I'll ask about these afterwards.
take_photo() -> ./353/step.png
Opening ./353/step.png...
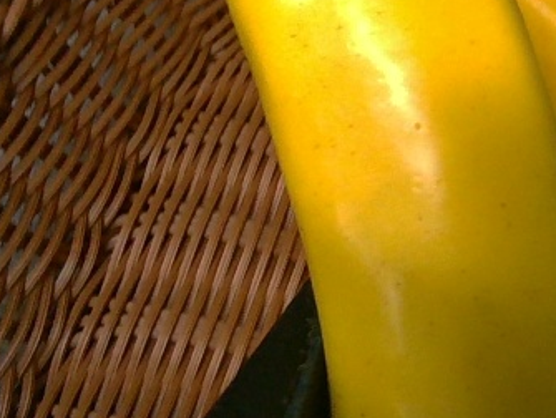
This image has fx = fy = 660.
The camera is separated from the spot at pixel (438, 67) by 7.0 cm.
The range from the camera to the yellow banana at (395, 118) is 7.0 cm.
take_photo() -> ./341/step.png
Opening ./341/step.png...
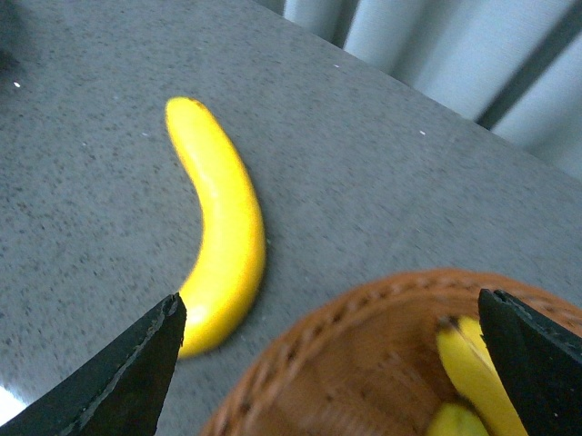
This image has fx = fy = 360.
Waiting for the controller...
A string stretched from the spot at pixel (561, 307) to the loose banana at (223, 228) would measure 18.5 cm.
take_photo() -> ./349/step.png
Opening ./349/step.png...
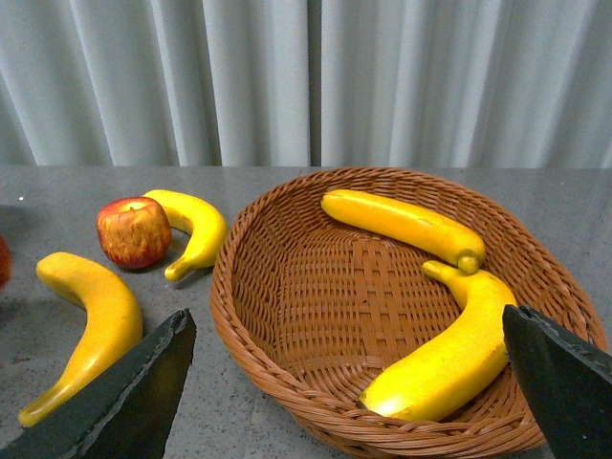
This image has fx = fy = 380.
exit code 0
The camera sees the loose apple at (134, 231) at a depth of 36.6 cm.
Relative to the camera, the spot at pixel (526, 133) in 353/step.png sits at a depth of 7.2 cm.
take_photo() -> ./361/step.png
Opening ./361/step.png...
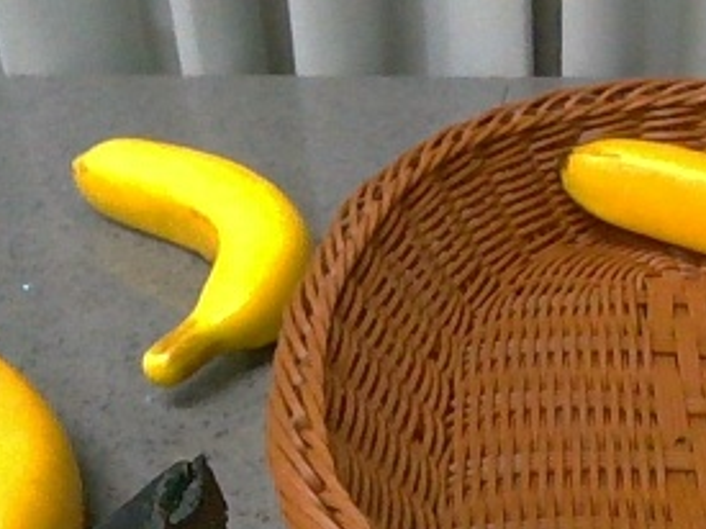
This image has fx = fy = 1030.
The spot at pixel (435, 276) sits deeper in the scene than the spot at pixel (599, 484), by 7.5 cm.
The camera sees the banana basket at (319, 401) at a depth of 26.9 cm.
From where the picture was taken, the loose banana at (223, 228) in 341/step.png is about 21.4 cm away.
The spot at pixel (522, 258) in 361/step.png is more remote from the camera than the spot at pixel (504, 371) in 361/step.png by 5.7 cm.
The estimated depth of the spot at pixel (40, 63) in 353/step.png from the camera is 18.2 cm.
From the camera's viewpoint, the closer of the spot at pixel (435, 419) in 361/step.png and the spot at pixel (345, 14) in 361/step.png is the spot at pixel (435, 419) in 361/step.png.
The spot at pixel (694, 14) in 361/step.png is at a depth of 63.0 cm.
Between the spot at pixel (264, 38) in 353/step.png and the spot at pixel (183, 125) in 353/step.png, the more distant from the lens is the spot at pixel (183, 125) in 353/step.png.
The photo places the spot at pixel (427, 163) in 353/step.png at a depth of 7.0 cm.
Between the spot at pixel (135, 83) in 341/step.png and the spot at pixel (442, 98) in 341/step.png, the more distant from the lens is the spot at pixel (442, 98) in 341/step.png.
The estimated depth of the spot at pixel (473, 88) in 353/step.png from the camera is 7.0 cm.
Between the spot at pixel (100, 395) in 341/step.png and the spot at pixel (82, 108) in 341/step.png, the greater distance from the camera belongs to the spot at pixel (82, 108) in 341/step.png.
